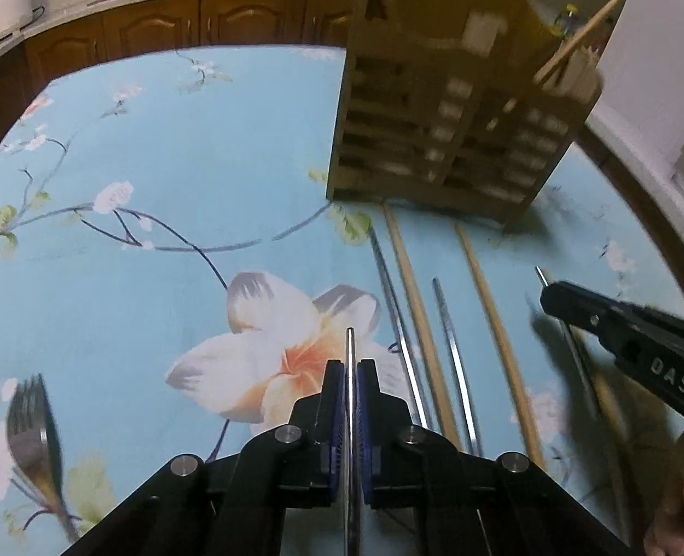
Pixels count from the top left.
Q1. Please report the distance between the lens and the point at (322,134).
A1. 0.256 meters.

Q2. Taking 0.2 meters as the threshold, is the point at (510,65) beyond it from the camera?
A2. No.

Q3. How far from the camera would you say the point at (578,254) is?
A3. 0.232 meters.

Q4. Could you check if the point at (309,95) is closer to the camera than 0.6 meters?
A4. Yes.

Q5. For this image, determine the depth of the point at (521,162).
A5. 0.182 meters.

